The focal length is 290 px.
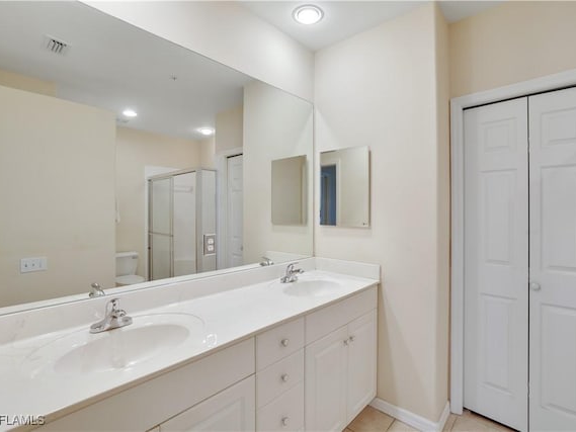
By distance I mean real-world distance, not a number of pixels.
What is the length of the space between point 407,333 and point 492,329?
0.54 m

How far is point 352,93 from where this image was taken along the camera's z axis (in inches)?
78.8

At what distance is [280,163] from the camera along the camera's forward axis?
6.88 feet

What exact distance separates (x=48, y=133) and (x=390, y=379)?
219 cm

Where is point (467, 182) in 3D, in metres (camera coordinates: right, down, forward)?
(1.17, -0.22, 1.82)

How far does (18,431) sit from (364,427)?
5.59 ft

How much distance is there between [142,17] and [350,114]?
4.33ft

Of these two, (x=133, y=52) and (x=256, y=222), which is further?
(x=256, y=222)

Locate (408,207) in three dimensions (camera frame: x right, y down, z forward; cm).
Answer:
(75, -5, 174)

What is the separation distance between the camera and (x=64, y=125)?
3.87 feet

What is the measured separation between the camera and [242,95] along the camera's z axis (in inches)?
70.8

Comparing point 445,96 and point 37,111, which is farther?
point 445,96

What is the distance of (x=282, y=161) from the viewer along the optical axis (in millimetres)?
2110

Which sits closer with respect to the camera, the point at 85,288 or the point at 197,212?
the point at 85,288

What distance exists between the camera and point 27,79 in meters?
1.11

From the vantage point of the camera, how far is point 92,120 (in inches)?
49.4

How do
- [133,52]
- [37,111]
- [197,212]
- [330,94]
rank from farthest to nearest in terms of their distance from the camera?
[330,94] > [197,212] > [133,52] > [37,111]

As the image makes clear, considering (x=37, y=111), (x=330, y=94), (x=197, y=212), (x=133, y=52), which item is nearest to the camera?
(x=37, y=111)

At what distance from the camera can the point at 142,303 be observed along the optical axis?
1323mm

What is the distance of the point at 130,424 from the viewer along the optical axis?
80 cm

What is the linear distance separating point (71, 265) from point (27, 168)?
40 cm

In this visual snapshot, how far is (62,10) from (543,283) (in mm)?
2678

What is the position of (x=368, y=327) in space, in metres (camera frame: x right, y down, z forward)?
(0.51, 0.70, 1.77)
